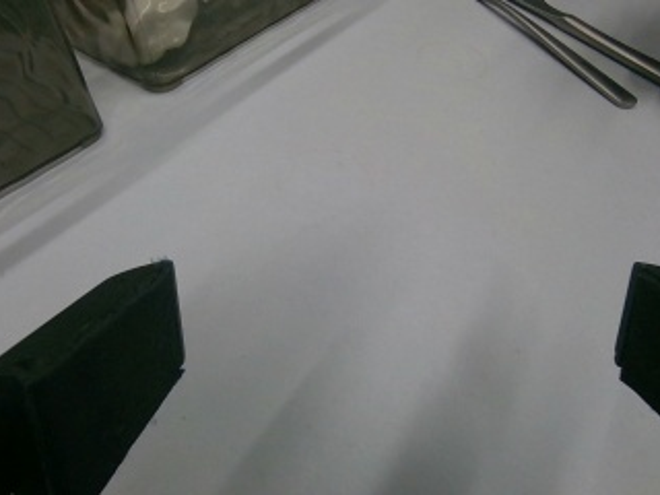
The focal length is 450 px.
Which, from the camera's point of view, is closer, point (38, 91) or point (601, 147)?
point (38, 91)

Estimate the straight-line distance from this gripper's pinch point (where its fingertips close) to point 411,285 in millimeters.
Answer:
49

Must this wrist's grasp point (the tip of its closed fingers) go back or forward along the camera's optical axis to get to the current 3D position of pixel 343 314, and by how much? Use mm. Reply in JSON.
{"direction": "forward", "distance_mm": 39}

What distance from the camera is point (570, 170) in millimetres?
199

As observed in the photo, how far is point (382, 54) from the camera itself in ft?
0.81

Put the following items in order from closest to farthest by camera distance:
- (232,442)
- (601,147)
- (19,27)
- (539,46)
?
(232,442)
(19,27)
(601,147)
(539,46)

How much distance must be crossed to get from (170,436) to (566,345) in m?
0.13

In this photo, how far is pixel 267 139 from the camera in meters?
0.20

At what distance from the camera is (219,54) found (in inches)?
9.10

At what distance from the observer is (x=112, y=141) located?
0.644 ft

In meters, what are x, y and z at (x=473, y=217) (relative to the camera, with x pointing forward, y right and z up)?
(0.180, 0.059, 0.012)

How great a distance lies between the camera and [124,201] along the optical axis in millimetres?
177

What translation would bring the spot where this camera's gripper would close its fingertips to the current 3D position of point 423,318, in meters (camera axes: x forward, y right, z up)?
(0.039, 0.015, -0.017)

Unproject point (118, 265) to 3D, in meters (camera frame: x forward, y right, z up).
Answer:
(0.161, -0.073, -0.006)

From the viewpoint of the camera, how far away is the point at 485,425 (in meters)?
0.13

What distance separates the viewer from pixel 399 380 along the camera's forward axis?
13.9 cm

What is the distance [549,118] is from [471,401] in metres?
0.16

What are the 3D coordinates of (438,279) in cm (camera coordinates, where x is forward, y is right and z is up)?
(16.1, 4.0, -1.2)

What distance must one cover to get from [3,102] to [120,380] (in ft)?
0.46

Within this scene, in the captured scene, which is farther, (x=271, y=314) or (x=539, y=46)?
(x=539, y=46)

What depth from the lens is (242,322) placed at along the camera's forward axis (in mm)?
149

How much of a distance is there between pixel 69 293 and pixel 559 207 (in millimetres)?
190

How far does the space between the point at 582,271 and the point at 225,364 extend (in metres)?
0.14

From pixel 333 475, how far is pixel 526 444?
0.06 metres

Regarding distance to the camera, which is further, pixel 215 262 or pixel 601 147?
pixel 601 147

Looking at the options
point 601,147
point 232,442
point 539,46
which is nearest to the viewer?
point 232,442

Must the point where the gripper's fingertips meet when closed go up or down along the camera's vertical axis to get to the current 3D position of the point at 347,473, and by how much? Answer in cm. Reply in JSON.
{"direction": "down", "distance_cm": 5.5}
